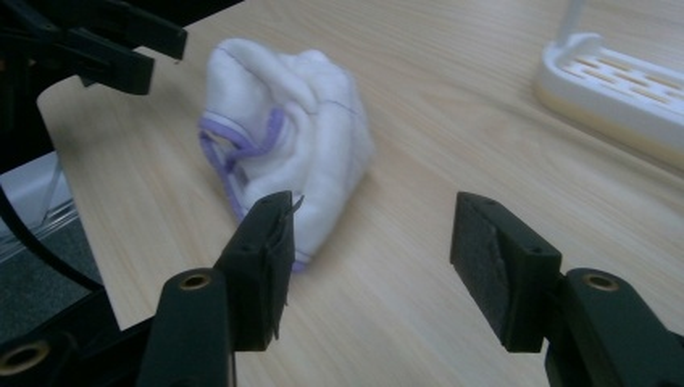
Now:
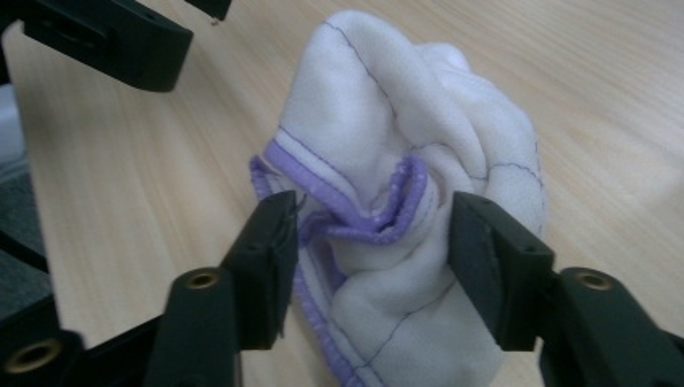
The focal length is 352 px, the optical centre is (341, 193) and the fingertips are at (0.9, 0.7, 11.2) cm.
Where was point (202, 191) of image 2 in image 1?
[176, 166]
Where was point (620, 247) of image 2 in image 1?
[445, 155]
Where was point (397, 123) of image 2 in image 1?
[271, 94]
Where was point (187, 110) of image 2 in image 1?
[164, 122]
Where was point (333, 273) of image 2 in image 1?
[244, 181]
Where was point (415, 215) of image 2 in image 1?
[278, 137]
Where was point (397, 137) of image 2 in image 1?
[272, 102]
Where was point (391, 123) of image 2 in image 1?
[267, 95]
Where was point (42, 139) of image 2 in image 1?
[70, 155]
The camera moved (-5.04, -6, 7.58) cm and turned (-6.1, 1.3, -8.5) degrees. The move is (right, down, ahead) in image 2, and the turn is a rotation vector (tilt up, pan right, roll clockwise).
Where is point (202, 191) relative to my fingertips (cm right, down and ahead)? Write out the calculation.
Same point in image 1: (176, 166)
Lens distortion: small
Without the rotation = (176, 166) rotated by (6.1, -1.3, 8.5) degrees = (172, 102)
Shift in y = 102 - 191 = -89 px
Pixels from centre = 102 - 193 = -91 px
Depth = (focal length * move down - pixels from centre * move ahead) / shift = (352 * (-6) - (-91) * 7.58) / (-89) = (-2112 - (-689.78)) / (-89) = -1422.22 / (-89) = 16.0 cm
Right of the camera = (x - centre x) * depth / focal length = (202 - 341) * 16.0 / 352 = -6.3 cm
Down from the camera = (y - centre y) * depth / focal length = (191 - 193) * 16.0 / 352 = -0.1 cm
Offset = (right, down, depth) - fingertips = (-6.3, -0.1, 16.0) - (0.9, 0.7, 11.2) = (-7.2, -0.8, 4.8) cm
Between the fingers? no
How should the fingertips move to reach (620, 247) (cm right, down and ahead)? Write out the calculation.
Same point in image 1: (445, 155)
Lens distortion: small
Without the rotation = (445, 155) rotated by (6.1, -1.3, 8.5) degrees = (445, 132)
Shift in x = 445 - 620 = -175 px
Pixels from centre = 445 - 341 = 104 px
Depth = (focal length * move right - pixels from centre * move ahead) / shift = (352 * (-5.04) - 104 * 7.58) / (-175) = (-1774.08 - 788.32) / (-175) = -2562.4 / (-175) = 14.6 cm
Right of the camera = (x - centre x) * depth / focal length = (620 - 341) * 14.6 / 352 = 11.6 cm
Down from the camera = (y - centre y) * depth / focal length = (247 - 193) * 14.6 / 352 = 2.2 cm
Offset = (right, down, depth) - fingertips = (11.6, 2.2, 14.6) - (0.9, 0.7, 11.2) = (10.7, 1.5, 3.4) cm
Between the fingers? no
